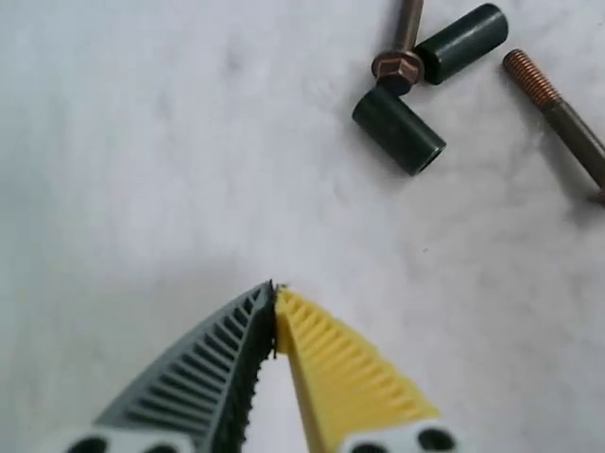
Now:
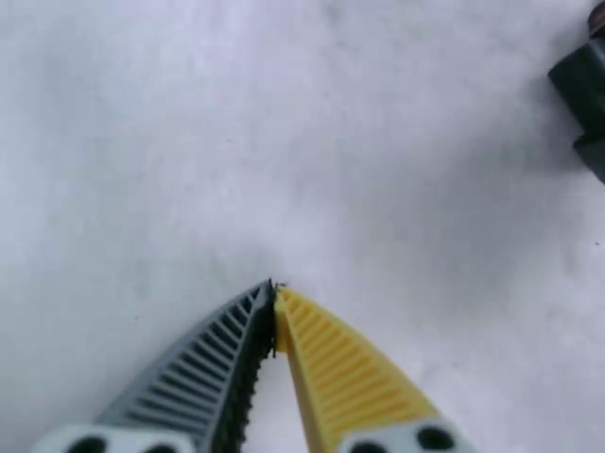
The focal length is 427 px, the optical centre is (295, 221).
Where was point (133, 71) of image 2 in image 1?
out of view
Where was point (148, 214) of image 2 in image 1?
[30, 323]
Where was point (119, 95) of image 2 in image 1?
out of view
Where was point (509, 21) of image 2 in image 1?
[309, 84]
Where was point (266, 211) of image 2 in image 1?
[137, 292]
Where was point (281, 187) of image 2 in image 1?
[147, 267]
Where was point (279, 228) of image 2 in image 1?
[152, 305]
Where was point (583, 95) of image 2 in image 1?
[374, 131]
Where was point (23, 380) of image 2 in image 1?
out of view
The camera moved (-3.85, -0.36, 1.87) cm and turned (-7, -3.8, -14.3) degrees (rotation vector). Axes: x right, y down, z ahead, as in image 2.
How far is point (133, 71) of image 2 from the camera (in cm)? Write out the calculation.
In image 1: out of view, so can't triangulate
Depth by eye ≈ 14.3 cm
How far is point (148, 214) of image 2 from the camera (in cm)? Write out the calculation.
In image 1: (30, 323)
Lens distortion: small
Without the rotation = (30, 323) rotated by (7, 3.8, 14.3) degrees = (61, 206)
Disparity in x = 61 − 148 = -87 px
Pixels from centre = 61 − 295 = -234 px
Depth = (focal length × move right − pixels from centre × move ahead) / disparity = (427 × (-3.85) − (-234) × 1.87) / (-87) = (-1643.95 − (-437.58)) / (-87) = -1206.37 / (-87) = 13.9 cm
